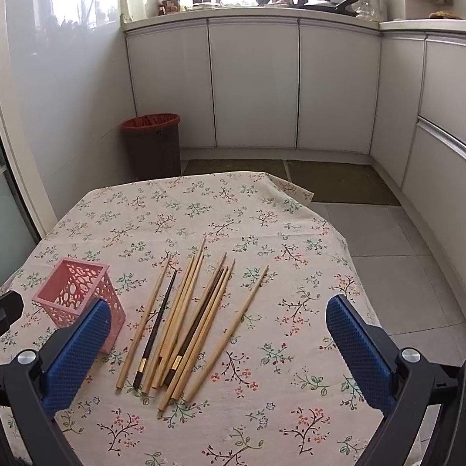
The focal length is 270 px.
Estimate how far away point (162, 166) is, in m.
1.146
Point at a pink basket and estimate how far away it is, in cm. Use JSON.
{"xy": [75, 283], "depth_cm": 32.5}
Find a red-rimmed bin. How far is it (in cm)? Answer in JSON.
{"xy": [152, 141], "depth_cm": 105.0}
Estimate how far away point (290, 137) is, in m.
1.241
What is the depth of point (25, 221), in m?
0.491
